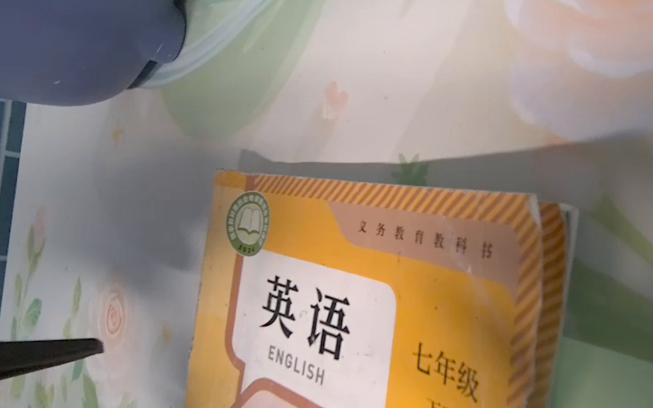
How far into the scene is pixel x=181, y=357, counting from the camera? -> 0.280 m from the camera.
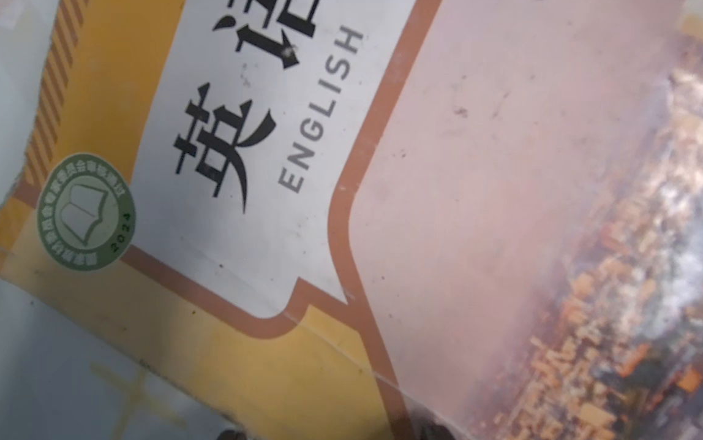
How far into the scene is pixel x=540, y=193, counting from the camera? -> 0.088 m from the camera.
